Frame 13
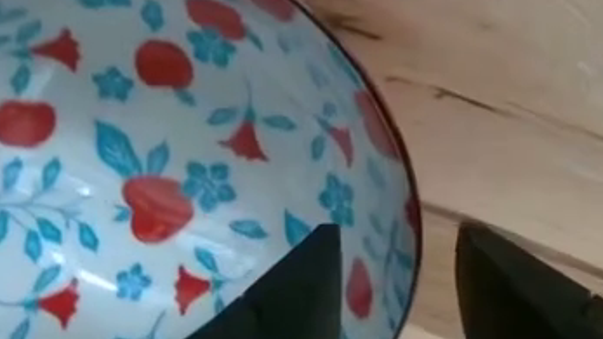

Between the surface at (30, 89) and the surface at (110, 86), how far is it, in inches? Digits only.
0.7
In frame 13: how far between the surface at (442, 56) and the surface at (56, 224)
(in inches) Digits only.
4.3
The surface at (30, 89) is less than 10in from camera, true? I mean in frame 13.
yes
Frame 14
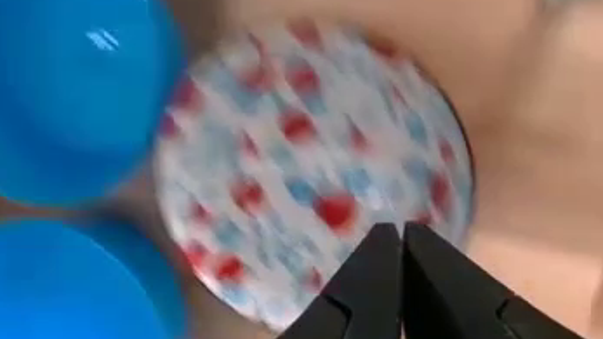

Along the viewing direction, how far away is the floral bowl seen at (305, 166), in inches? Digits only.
8.8
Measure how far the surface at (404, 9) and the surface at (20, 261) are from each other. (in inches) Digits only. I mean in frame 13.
4.5
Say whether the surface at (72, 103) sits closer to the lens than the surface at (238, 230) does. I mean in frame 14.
no
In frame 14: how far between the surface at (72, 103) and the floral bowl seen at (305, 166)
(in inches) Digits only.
5.4
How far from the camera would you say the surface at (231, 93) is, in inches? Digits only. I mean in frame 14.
8.7
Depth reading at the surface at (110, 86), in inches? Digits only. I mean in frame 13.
5.3
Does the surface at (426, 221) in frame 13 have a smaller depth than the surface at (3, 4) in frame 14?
yes
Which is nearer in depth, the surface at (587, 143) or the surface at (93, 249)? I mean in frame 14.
surface at (587, 143)
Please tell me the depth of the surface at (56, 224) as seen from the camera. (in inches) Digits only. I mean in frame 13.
5.9
